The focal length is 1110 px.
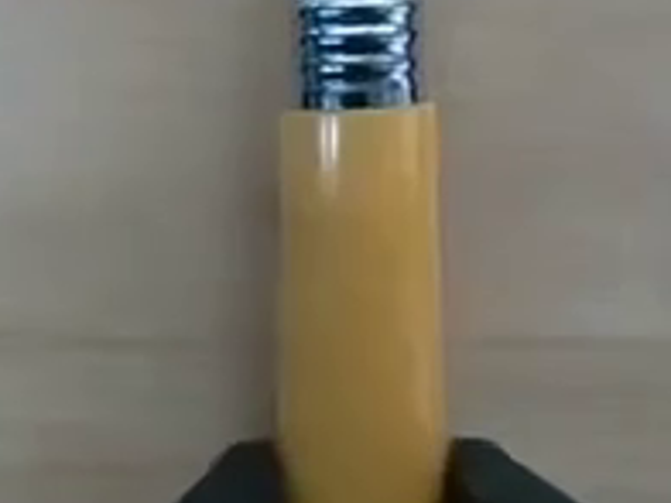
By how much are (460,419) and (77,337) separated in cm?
3.5

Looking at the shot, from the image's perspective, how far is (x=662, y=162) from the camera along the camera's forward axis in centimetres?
9.8

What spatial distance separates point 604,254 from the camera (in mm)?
99

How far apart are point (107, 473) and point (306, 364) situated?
2.3 centimetres

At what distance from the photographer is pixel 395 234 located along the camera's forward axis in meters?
0.089

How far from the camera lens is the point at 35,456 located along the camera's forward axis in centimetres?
9.9

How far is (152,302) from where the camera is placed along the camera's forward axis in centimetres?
9.7

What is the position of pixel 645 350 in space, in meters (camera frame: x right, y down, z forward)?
(0.028, 0.009, 0.102)

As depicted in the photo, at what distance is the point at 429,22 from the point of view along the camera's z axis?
93 millimetres

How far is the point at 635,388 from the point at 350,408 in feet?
0.094

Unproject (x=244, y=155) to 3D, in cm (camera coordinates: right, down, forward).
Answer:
(-0.8, -0.8, 9.5)

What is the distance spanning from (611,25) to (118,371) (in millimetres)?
52

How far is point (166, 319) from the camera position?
97mm

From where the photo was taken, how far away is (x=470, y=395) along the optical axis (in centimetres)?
10.1

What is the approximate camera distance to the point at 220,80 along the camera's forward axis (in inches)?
3.68

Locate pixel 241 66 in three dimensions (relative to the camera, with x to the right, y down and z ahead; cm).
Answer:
(-0.8, -1.5, 9.3)

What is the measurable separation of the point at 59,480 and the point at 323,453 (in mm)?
26
